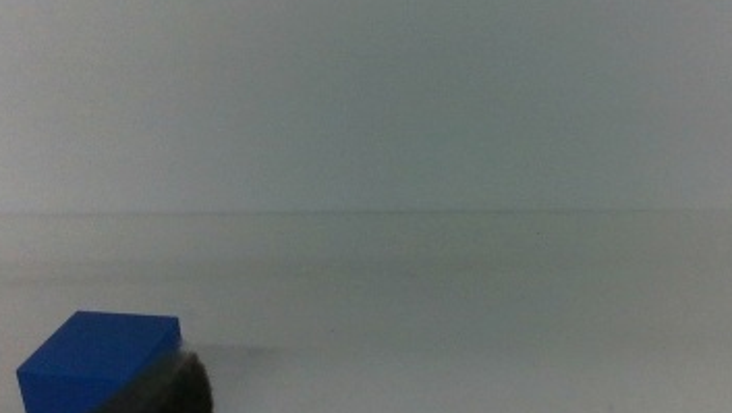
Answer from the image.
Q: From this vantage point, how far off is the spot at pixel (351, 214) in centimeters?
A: 67.5 centimeters
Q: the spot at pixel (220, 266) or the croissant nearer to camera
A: not in this picture
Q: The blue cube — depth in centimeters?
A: 40.0 centimeters
